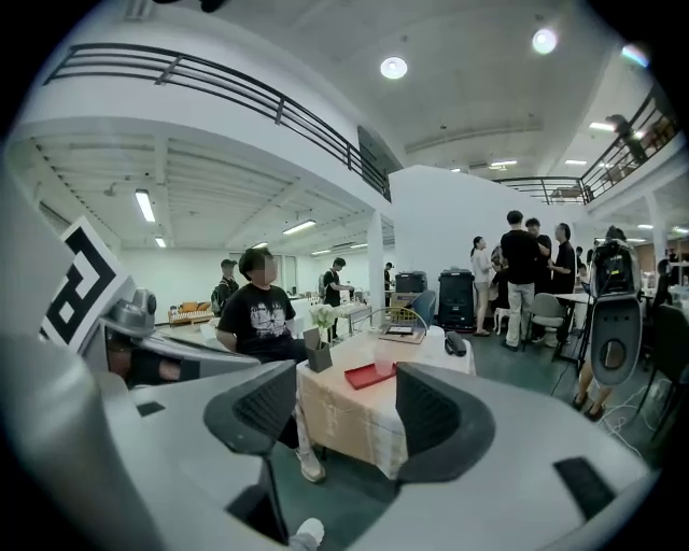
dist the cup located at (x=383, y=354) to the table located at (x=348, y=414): 0.2 m
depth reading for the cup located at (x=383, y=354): 0.5 m
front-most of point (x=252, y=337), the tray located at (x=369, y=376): the tray located at (x=369, y=376)
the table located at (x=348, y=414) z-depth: 0.4 m
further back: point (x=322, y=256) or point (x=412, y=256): point (x=322, y=256)
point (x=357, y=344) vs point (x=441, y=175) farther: point (x=441, y=175)
